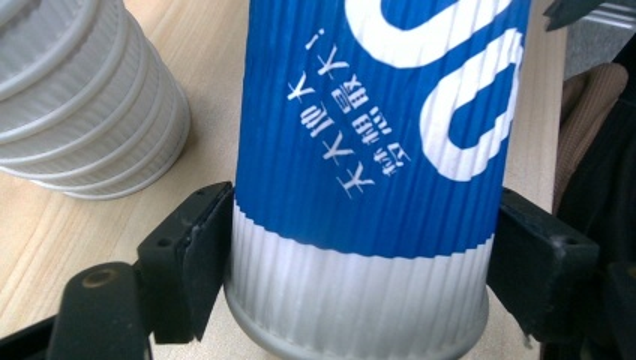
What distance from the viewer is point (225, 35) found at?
0.189 m

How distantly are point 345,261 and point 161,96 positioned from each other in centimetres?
11.8

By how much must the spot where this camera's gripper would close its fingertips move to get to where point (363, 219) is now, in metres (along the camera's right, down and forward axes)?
(-0.001, 0.000, -0.055)

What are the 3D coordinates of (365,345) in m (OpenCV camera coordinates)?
(0.009, 0.032, 0.063)

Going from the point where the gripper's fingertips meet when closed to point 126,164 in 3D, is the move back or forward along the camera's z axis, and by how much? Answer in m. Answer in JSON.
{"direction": "forward", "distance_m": 0.025}

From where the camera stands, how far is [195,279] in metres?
0.071

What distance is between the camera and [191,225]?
72mm

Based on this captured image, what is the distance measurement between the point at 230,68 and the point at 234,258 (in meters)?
0.136

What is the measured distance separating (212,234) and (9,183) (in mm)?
149

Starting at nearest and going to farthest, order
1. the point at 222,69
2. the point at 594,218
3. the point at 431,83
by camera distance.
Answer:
the point at 431,83
the point at 222,69
the point at 594,218

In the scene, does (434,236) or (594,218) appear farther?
(594,218)

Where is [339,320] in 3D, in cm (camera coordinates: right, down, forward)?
(0.4, 2.7, 6.2)

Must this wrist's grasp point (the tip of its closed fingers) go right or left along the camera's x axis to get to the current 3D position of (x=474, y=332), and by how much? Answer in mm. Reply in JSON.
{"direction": "right", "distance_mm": 26}

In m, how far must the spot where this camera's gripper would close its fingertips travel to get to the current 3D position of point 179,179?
0.091

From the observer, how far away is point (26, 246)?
148mm

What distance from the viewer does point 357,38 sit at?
52 millimetres

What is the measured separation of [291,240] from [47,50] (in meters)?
0.086

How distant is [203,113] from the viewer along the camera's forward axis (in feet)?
0.564

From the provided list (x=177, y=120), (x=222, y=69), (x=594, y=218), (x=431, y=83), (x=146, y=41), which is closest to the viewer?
(x=431, y=83)

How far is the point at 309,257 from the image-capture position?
0.204 feet

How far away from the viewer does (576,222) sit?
226mm

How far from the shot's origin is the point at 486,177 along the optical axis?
2.37 inches

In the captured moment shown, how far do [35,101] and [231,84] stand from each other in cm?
9.6

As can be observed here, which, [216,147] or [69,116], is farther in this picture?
[216,147]

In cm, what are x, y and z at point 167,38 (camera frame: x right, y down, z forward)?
(-8.8, -8.3, 18.9)

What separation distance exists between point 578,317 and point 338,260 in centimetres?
5.1
